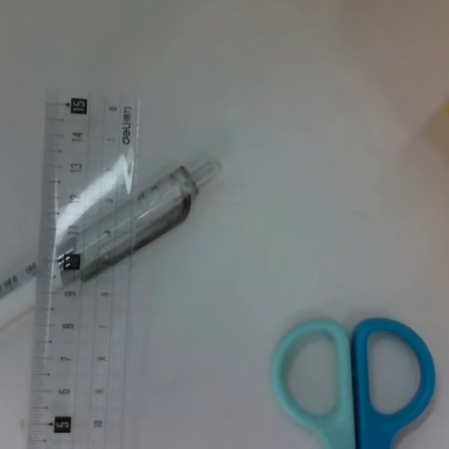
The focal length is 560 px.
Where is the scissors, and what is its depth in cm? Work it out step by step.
Position in the image: (373, 429)
Edges: (272, 383), (434, 383)
Span in pixels = 434 - 272 = 162 px
Real span: about 5.3 cm
Depth = focal length * real span / span in pixels = 560 * 5.3 / 162 = 18.3 cm
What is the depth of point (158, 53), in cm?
20.5
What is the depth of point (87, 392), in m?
0.182
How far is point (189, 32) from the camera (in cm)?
20.7
